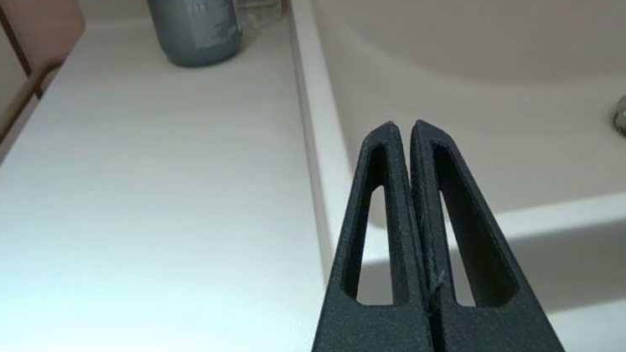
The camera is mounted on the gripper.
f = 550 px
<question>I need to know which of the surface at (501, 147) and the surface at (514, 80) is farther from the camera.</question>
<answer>the surface at (514, 80)</answer>
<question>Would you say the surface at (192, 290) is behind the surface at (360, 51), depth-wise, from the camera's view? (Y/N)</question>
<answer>N</answer>
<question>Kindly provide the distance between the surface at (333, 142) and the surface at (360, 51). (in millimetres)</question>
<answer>roughly 239 millimetres</answer>
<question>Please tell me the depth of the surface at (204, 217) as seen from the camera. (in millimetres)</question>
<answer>roughly 336 millimetres</answer>
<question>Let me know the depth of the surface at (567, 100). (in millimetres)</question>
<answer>roughly 505 millimetres</answer>
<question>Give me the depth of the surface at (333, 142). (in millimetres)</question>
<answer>roughly 281 millimetres</answer>
